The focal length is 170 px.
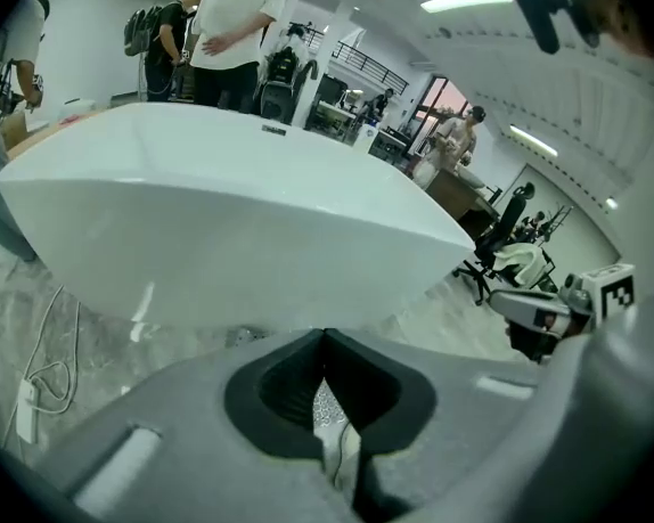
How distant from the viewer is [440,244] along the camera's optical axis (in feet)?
1.413

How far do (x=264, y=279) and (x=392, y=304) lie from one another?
1.793 feet

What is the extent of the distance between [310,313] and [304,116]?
2931 millimetres

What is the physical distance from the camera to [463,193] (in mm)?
1125

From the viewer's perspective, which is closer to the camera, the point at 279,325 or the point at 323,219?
the point at 323,219

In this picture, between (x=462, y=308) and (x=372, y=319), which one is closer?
(x=372, y=319)

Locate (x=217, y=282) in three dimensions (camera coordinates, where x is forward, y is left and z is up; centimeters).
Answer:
(36.6, 25.8, -5.2)

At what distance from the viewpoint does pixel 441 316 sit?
107.6cm

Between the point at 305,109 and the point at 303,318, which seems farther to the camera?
the point at 305,109

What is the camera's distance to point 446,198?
49.99 inches

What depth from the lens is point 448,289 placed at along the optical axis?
1333mm

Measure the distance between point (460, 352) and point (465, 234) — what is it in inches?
34.09

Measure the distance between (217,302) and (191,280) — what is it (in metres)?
0.106

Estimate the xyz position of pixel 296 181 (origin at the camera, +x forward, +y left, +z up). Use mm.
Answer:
(787, 149, 392)

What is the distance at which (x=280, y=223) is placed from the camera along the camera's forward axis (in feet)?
0.950

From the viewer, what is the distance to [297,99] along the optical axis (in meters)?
1.954

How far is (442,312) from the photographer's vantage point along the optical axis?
1100mm

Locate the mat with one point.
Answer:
[326, 407]
